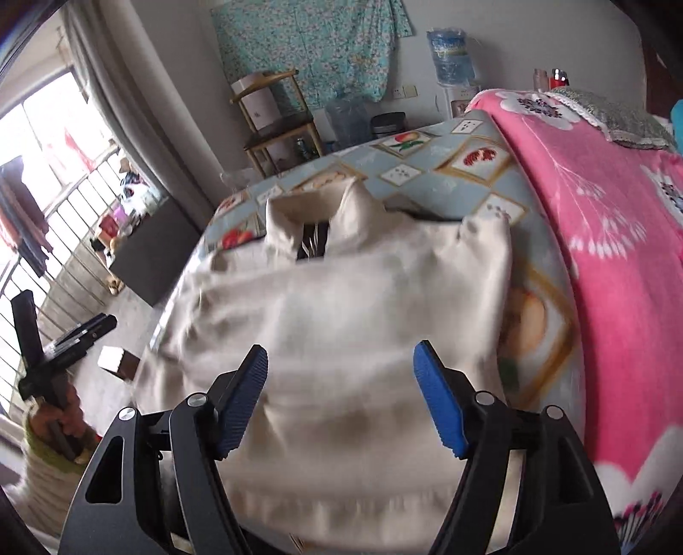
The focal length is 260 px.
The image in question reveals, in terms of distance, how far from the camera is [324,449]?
0.192 metres

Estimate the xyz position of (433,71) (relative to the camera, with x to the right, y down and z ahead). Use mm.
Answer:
(644, -1439, 1278)

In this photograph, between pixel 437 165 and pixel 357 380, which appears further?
pixel 437 165

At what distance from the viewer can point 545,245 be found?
0.729 ft

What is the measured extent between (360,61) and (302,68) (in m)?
0.413

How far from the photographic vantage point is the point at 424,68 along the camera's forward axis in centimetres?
127.0

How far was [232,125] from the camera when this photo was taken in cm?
154.2

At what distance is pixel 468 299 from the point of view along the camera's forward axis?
0.224 metres

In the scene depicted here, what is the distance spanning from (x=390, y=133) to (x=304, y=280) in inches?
58.36

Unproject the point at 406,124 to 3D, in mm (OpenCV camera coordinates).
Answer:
(416, -981, 1386)

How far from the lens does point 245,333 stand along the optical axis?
30.7 centimetres

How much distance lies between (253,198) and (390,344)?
1.649ft

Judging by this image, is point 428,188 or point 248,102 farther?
point 248,102

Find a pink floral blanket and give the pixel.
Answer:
[610,238]

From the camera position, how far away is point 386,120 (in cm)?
143.5

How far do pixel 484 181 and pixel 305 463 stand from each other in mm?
410

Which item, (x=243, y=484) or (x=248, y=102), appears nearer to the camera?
(x=243, y=484)

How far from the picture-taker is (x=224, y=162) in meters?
1.520
